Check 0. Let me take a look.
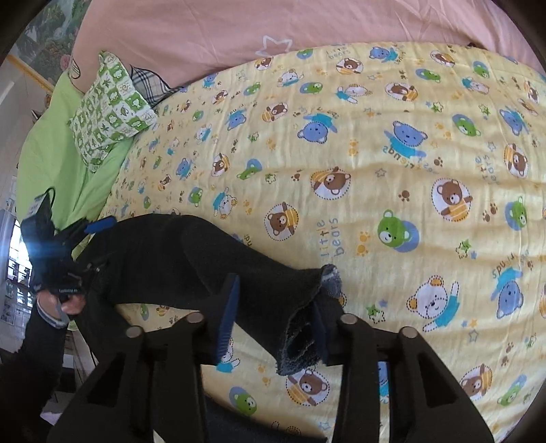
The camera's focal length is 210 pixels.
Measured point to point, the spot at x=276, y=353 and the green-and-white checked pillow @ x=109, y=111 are 56 cm apart.
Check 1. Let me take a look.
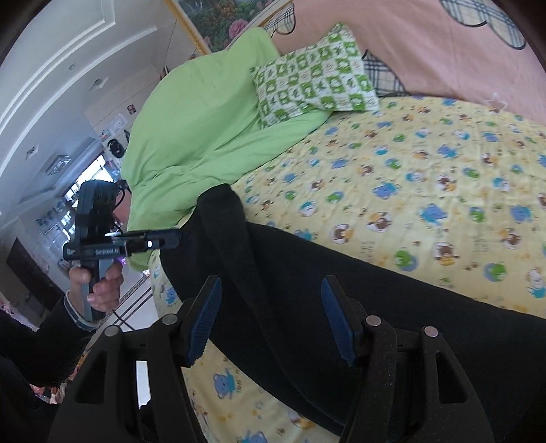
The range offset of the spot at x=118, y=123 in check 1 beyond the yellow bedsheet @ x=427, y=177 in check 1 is 187 cm.
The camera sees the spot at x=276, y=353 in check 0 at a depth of 9 cm.
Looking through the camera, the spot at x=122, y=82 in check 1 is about 187 cm away.
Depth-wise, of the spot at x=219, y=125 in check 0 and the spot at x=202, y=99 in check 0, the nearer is the spot at x=219, y=125 in check 0.
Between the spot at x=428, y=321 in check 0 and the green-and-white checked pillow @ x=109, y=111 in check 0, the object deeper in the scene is the green-and-white checked pillow @ x=109, y=111 in check 0.
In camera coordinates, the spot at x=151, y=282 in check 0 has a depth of 22 cm.
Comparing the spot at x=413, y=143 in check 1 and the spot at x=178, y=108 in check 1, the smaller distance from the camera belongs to the spot at x=413, y=143 in check 1.
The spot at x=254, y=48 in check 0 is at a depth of 23 cm.
